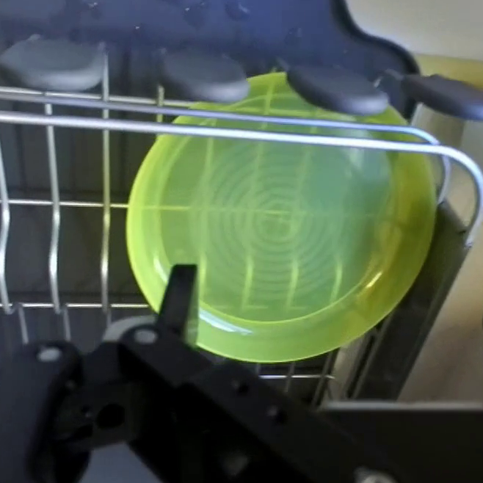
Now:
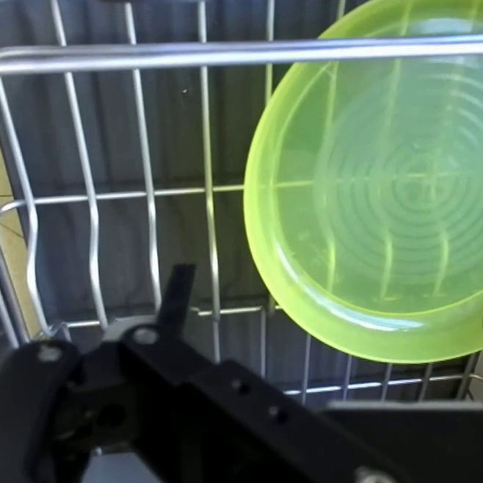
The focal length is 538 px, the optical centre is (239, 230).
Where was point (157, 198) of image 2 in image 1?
[61, 207]
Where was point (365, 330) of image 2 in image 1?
[222, 332]
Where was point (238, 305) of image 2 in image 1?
[129, 301]
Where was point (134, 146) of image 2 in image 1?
[46, 162]
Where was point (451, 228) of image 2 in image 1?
[300, 257]
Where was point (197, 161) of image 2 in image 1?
[98, 179]
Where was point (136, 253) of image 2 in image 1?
[43, 249]
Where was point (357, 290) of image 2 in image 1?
[222, 300]
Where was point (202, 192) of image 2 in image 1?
[101, 207]
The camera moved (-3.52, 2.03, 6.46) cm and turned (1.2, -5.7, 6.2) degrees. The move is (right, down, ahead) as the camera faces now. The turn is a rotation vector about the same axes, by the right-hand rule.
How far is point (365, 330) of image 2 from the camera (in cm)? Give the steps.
In image 1: (222, 332)
Lens distortion: small
Without the rotation = (222, 332) rotated by (-1.2, 5.7, -6.2) degrees = (287, 342)
Disparity in x = 287 - 365 = -78 px
Pixels from centre = 287 - 239 = 48 px
Depth = (focal length * move right - pixels from centre * move ahead) / disparity = (538 * (-3.52) - 48 * 6.46) / (-78) = (-1893.76 - 310.08) / (-78) = -2203.84 / (-78) = 28.3 cm
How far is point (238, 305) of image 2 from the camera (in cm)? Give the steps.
In image 1: (129, 301)
Lens distortion: small
Without the rotation = (129, 301) rotated by (-1.2, 5.7, -6.2) degrees = (192, 320)
Disparity in x = 192 - 238 = -46 px
Pixels from centre = 192 - 239 = -47 px
Depth = (focal length * move right - pixels from centre * move ahead) / disparity = (538 * (-3.52) - (-47) * 6.46) / (-46) = (-1893.76 - (-303.62)) / (-46) = -1590.14 / (-46) = 34.6 cm
